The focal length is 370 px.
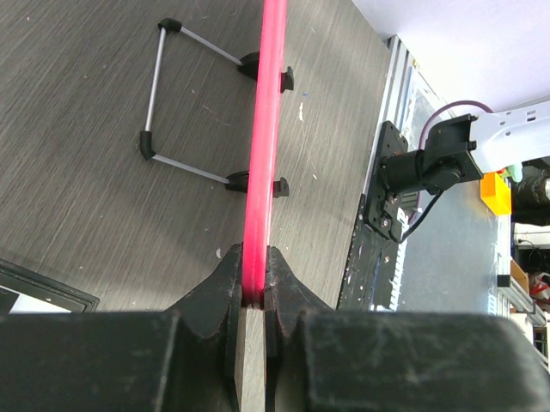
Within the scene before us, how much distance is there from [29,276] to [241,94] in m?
0.29

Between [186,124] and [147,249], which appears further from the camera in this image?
[186,124]

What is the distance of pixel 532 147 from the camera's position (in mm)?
446

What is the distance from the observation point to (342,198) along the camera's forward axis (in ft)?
1.74

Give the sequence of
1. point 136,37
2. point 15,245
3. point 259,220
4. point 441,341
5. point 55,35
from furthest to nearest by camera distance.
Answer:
point 136,37
point 55,35
point 15,245
point 259,220
point 441,341

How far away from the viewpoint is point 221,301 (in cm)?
8.7

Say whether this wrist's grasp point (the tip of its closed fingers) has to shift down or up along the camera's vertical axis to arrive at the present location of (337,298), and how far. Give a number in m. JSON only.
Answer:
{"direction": "down", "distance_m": 0.102}

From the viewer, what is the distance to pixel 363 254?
54.1cm

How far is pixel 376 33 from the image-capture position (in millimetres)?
686

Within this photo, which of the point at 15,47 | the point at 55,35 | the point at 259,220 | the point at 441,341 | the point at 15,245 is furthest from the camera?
the point at 55,35

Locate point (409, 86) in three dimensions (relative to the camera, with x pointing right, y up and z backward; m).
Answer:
(0.260, 0.232, -0.731)

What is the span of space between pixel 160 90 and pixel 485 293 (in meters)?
0.79

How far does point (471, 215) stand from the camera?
2.752ft

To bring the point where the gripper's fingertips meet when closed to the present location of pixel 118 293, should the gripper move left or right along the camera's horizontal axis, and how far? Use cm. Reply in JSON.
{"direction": "left", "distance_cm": 12.1}

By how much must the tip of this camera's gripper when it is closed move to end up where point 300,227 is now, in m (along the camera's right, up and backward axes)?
(0.040, -0.007, -0.313)

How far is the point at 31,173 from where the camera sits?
0.27 meters

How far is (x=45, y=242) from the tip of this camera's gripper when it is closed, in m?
0.20

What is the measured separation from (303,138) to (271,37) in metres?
0.39

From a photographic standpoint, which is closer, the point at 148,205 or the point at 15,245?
the point at 15,245

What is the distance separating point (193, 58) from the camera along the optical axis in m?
0.39

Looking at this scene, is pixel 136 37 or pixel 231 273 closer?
pixel 231 273

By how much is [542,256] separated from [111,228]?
4404 millimetres

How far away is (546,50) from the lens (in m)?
0.69

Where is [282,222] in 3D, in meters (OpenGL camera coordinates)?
(0.008, -0.020, -0.444)

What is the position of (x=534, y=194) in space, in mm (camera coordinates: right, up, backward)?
(2250, 100, -3304)

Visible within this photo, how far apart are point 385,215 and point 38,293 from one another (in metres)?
0.47

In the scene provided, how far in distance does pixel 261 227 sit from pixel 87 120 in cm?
26.8
